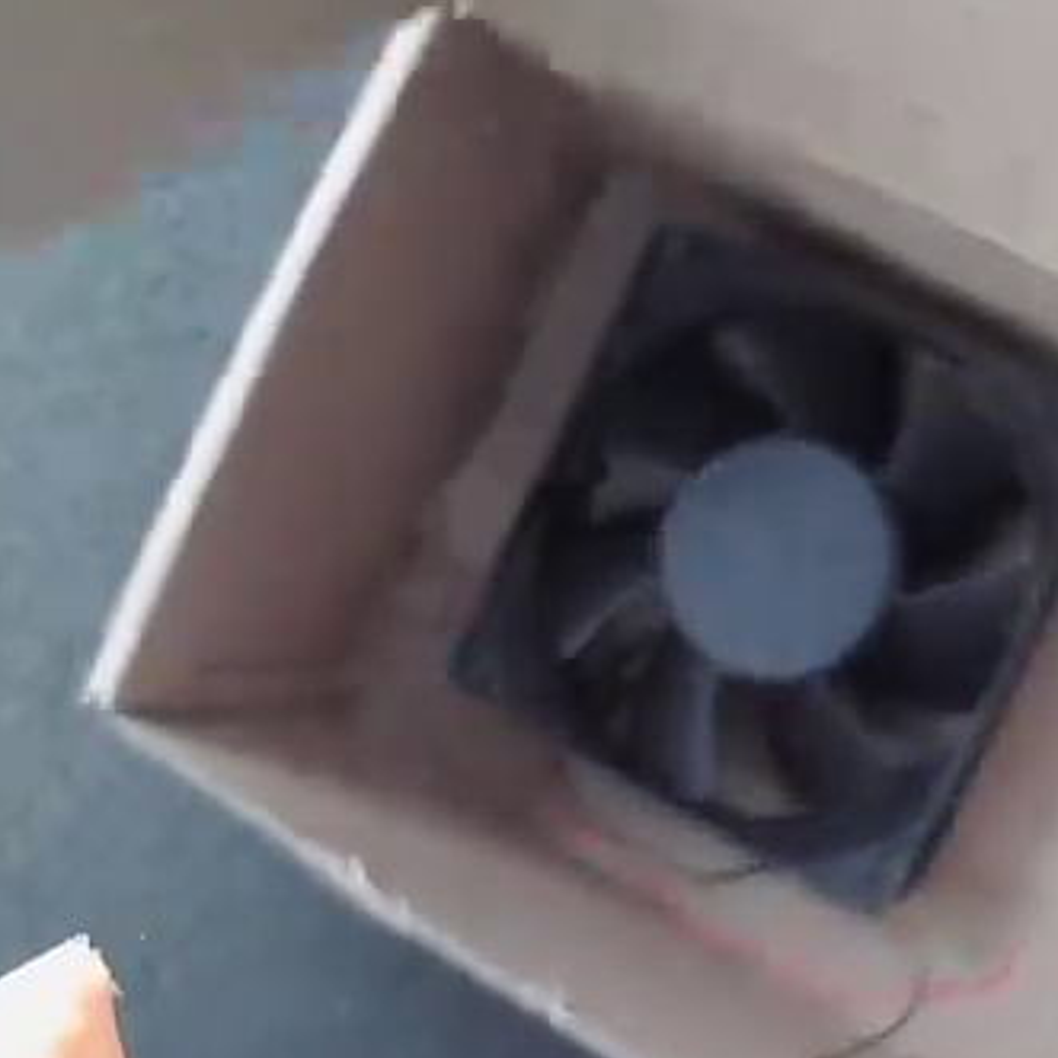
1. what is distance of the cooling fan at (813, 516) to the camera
The cooling fan at (813, 516) sits 29.9cm from the camera.
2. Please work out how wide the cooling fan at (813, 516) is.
To fit around the cooling fan at (813, 516), the fingers should spread 9.1cm.
